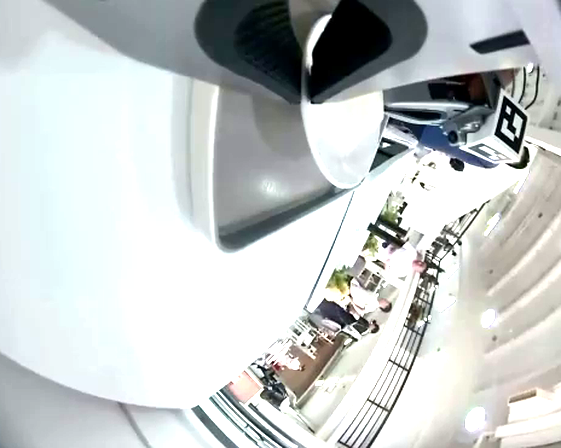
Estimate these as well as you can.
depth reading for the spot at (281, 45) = 0.066 meters
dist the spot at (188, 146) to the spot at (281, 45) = 0.096 meters
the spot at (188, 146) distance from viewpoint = 0.125 meters
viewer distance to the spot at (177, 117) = 0.108 meters
